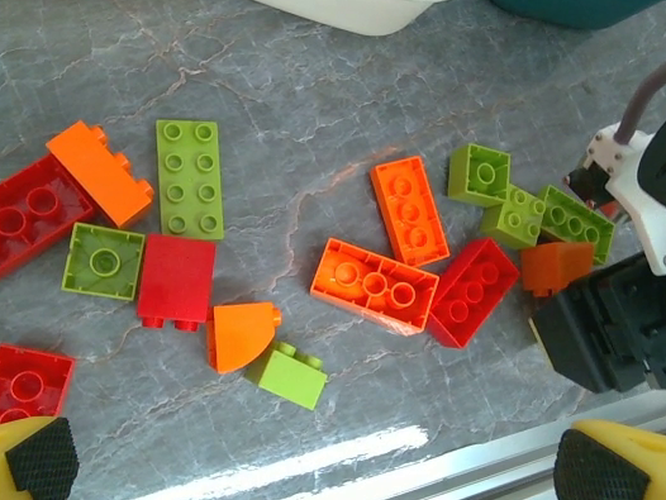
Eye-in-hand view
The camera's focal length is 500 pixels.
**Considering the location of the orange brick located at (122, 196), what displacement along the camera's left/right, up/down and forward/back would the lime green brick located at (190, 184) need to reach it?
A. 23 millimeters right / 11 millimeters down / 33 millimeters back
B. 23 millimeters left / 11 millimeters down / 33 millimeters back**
B.

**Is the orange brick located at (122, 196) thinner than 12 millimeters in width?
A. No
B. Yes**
A.

